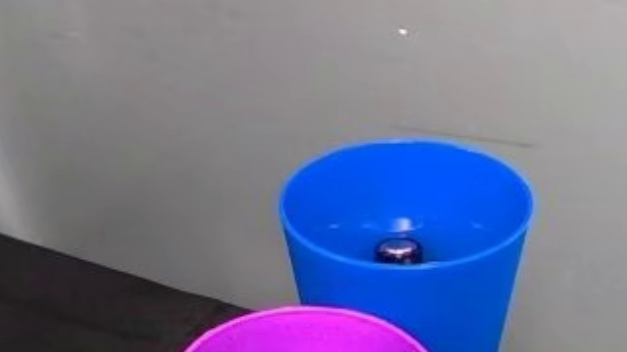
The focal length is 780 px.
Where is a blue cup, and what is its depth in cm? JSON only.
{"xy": [441, 195], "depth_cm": 23.8}
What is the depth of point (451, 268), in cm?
18.0
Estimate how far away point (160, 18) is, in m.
0.733
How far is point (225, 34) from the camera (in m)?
0.706
